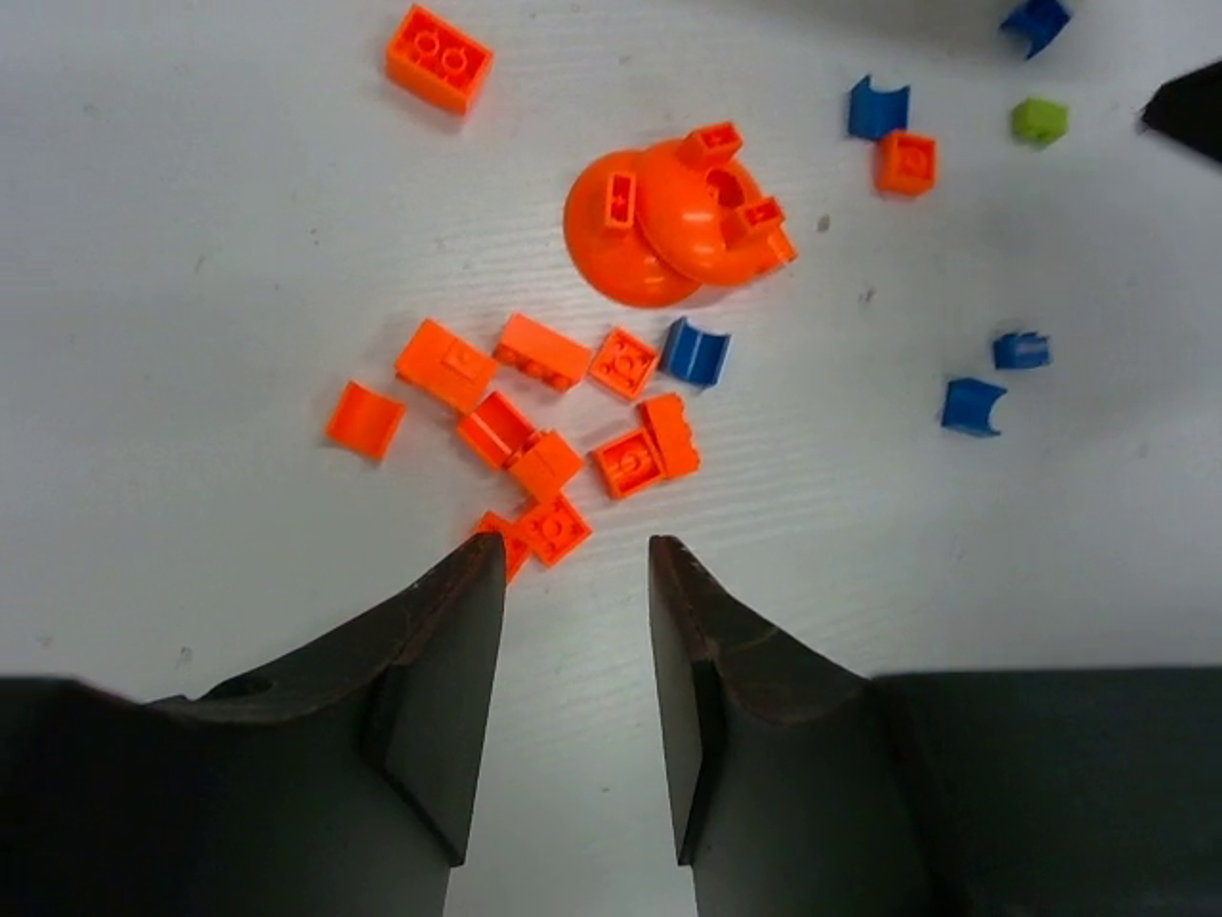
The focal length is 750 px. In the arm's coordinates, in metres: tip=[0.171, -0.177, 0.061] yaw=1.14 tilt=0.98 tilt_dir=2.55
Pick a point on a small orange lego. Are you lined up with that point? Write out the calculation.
Small orange lego: pixel (367, 419)
Where the gripper would land, going straight down: (545, 544)
Offset right in the picture ≈ -0.047 m
Offset up in the picture ≈ 0.033 m
Picture right, in the arm's axes = (cos(yaw), sin(yaw)) = (cos(1.14), sin(1.14)) = (0.418, 0.909)
Picture up, in the arm's axes = (-sin(yaw), cos(yaw)) = (-0.909, 0.418)
Move = offset right · picture right + offset up · picture up = -0.047 · (0.418, 0.909) + 0.033 · (-0.909, 0.418) = (-0.050, -0.029) m
New position = tip + move = (0.171, -0.177) + (-0.050, -0.029) = (0.121, -0.206) m
Length of the move = √((-0.050)² + (-0.029)²) = 0.058 m
Lined up (within 0.02 m)? 0.058 ≥ 0.02, so no
